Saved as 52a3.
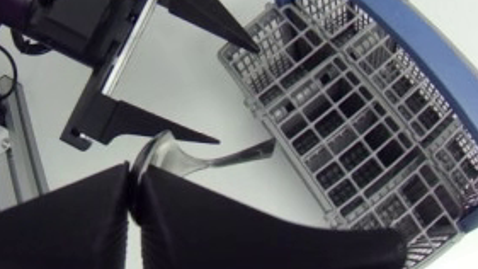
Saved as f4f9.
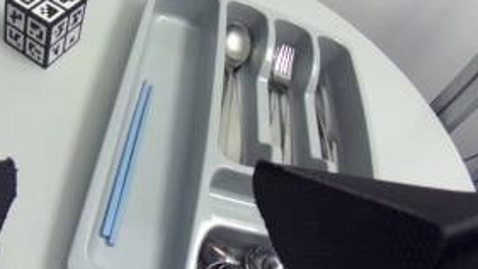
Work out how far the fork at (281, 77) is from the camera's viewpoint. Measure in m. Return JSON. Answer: {"estimate_m": 0.491}
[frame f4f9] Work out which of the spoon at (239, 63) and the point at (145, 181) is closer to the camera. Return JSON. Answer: {"estimate": "point at (145, 181)"}
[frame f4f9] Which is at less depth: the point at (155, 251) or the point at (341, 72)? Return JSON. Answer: {"estimate": "point at (155, 251)"}
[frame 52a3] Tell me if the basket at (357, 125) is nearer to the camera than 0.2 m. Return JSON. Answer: {"estimate": false}
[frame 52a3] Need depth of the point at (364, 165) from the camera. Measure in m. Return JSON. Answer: {"estimate_m": 0.251}
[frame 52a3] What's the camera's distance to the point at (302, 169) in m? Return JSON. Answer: {"estimate_m": 0.260}
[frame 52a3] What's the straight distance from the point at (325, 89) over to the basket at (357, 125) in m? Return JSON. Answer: {"estimate_m": 0.034}
